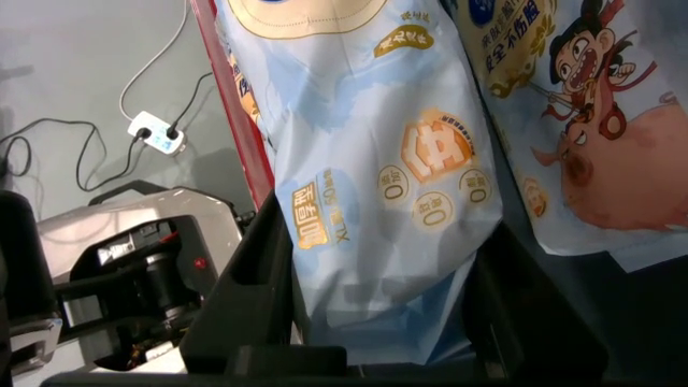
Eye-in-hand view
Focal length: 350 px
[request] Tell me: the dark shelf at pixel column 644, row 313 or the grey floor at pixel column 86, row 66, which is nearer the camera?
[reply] The dark shelf.
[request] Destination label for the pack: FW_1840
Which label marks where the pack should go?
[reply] The pack should go to FW_1840.
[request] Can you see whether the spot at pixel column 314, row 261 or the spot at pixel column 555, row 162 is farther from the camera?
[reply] The spot at pixel column 555, row 162.
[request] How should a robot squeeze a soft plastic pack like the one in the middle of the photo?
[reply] Gently, so it doesn't tear
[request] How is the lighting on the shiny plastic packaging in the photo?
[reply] Fairly dim, with some glare
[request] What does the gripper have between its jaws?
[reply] It has a pale blue plastic pack with orange and gold printing between its jaws.
